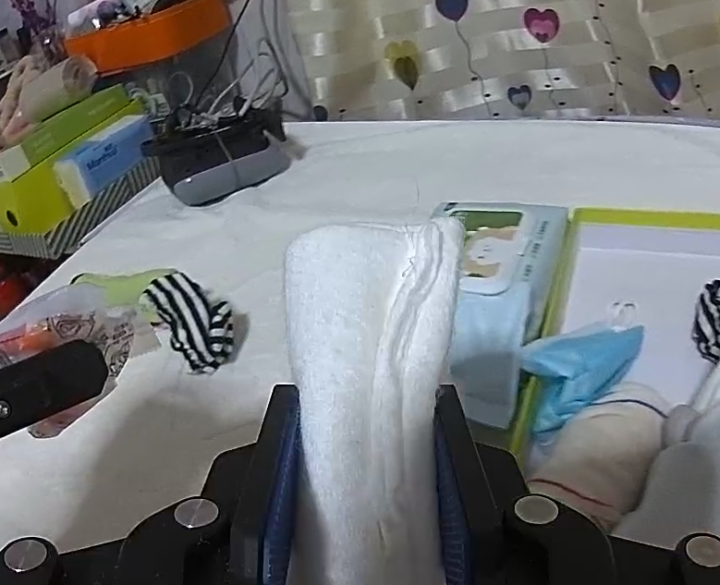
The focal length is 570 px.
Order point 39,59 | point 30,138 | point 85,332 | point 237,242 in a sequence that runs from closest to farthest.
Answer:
point 85,332 < point 237,242 < point 30,138 < point 39,59

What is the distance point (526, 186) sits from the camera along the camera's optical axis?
48.3cm

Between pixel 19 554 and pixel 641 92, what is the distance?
31.36 inches

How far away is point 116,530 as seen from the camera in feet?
0.96

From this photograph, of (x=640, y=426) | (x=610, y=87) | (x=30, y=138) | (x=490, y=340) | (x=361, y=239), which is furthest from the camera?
(x=610, y=87)

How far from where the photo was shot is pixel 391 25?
0.72 metres

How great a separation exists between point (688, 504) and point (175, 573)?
6.83 inches

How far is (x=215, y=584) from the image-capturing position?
0.07 meters

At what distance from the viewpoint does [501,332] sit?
275mm

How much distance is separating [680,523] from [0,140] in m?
1.14

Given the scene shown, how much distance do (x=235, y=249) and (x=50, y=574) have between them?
467mm

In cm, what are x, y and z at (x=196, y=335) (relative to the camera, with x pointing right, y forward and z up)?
(-10.8, 36.6, -2.9)

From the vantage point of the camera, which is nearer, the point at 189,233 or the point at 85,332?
the point at 85,332

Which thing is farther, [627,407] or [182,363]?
[182,363]

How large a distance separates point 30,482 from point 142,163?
0.52 meters

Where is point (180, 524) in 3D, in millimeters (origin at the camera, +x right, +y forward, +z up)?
(-26, 77, -35)

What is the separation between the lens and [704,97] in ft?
2.03

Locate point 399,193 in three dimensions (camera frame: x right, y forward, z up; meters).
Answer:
(0.037, 0.525, 0.092)

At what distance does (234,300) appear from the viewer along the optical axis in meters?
0.45

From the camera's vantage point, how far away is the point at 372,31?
73.4 centimetres

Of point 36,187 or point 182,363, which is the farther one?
point 36,187

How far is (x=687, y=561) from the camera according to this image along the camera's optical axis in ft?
0.21

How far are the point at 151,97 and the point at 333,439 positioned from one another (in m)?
0.93
